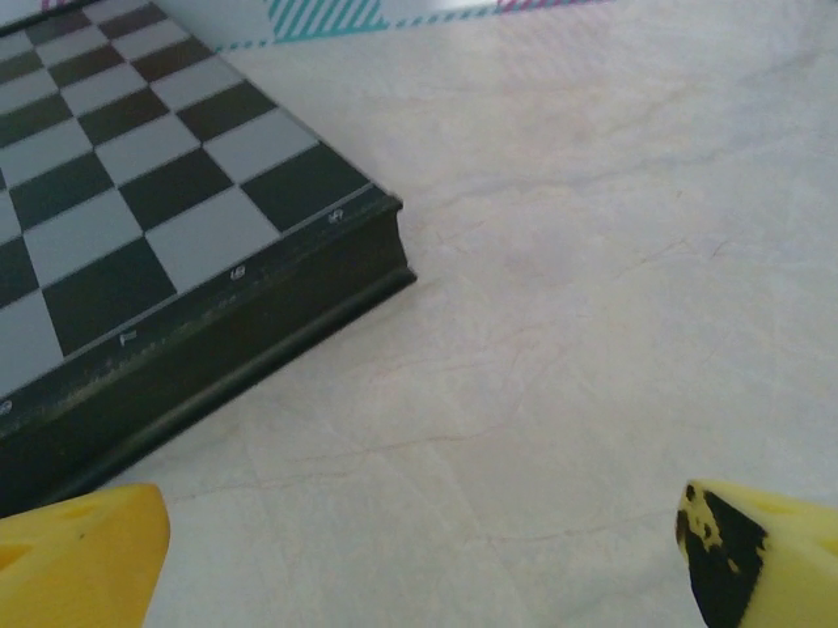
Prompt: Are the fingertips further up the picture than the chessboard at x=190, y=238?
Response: Nope.

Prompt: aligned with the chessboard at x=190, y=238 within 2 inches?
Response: nope

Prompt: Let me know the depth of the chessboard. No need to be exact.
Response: The camera is 7 inches from the chessboard.

